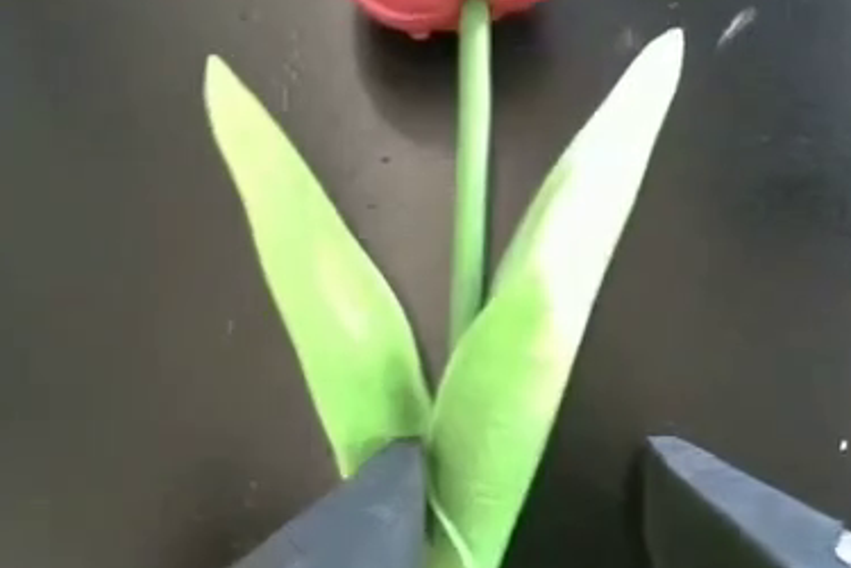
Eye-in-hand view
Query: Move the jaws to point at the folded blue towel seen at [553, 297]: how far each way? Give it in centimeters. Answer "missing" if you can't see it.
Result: missing
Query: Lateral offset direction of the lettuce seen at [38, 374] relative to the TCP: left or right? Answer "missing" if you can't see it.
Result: missing
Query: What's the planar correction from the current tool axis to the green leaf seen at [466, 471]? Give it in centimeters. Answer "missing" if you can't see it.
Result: Left 1.2 centimetres, then up 0.8 centimetres.
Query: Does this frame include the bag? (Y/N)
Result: N.
